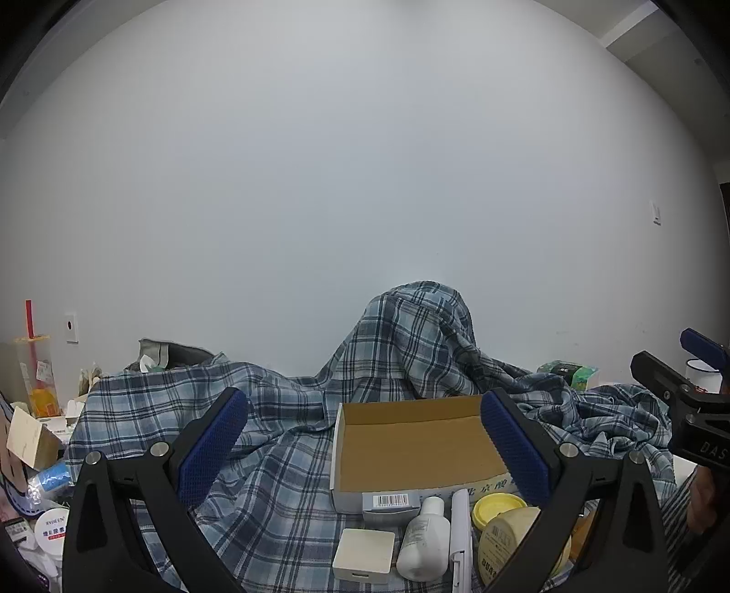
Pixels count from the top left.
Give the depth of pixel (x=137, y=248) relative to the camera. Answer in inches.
19 inches
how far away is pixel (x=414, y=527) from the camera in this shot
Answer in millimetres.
173 millimetres
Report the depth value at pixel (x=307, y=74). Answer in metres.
0.49 metres
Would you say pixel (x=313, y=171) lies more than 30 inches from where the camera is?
no
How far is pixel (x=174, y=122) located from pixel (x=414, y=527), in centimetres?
88 centimetres
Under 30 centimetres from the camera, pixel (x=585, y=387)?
no
